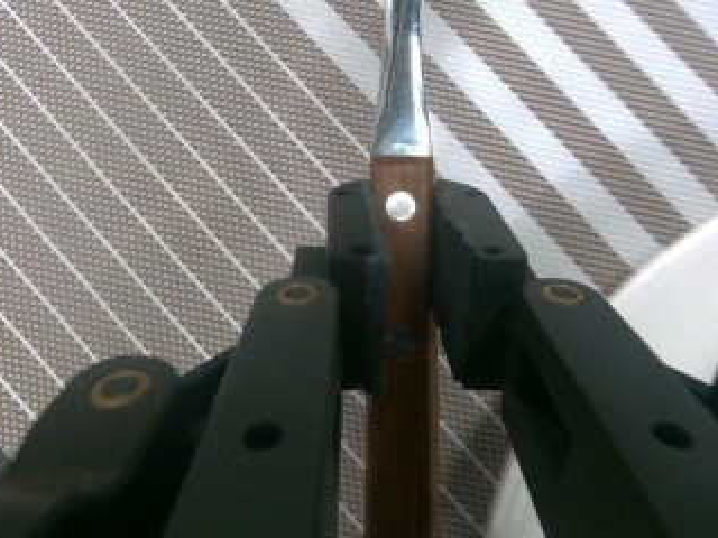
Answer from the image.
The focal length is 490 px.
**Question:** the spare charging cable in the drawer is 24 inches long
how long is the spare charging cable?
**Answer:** 24 inches

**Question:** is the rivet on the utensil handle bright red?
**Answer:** No, it's silver.

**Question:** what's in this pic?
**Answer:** A black gripper is holding a utensil with a wooden handle and a metal neck above a striped woven surface, with part of a round white item at the right.

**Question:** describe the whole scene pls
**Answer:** Two black gripper fingers are closed around the brown wooden handle of a metal utensil, whose far end runs out of the top of the frame. Underneath is a brownish-grey woven surface with diagonal white stripes, thin on the left and wide at the upper right. The curved edge of something white and round shows at the lower right.

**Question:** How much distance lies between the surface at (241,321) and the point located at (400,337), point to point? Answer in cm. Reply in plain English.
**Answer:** From the surface at (241,321) to the point located at (400,337) it is 6 centimetres.

